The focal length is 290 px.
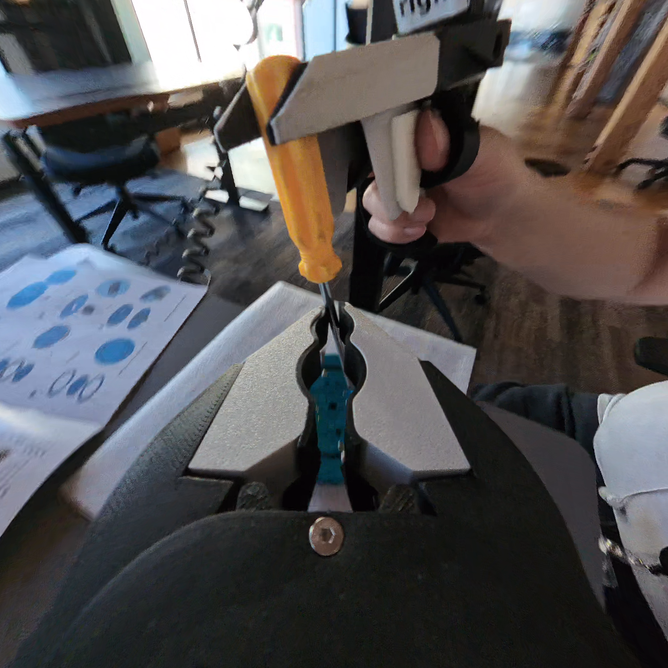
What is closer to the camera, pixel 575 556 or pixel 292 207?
pixel 575 556

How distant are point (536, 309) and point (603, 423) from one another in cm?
125.9

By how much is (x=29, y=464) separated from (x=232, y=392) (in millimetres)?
281

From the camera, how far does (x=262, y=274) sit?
5.189 feet

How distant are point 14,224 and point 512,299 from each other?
307.4 centimetres

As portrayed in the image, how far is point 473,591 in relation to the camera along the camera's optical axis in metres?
0.044

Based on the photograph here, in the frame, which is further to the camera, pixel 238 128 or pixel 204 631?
pixel 238 128

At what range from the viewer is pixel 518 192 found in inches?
6.91

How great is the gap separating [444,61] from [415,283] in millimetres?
1223

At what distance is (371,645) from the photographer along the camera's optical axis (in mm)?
39

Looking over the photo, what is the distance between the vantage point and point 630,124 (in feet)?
7.644

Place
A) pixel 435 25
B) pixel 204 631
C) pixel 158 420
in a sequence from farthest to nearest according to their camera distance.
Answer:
1. pixel 158 420
2. pixel 435 25
3. pixel 204 631

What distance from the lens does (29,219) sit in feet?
6.394

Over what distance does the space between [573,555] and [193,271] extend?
635mm

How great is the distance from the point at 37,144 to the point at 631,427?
7.934 ft

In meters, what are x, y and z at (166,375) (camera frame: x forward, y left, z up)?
(0.315, 0.181, -0.044)

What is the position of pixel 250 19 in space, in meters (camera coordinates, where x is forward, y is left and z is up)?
(1.631, 0.470, 1.772)

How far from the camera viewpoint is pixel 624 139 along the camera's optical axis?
2.411m

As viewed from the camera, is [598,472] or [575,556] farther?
[598,472]

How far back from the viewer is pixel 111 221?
1654 mm

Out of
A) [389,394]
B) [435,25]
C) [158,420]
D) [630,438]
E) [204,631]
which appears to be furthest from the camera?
[630,438]

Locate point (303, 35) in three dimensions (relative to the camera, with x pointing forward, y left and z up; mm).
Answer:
(4502, 479, 4642)

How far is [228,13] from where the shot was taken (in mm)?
3473
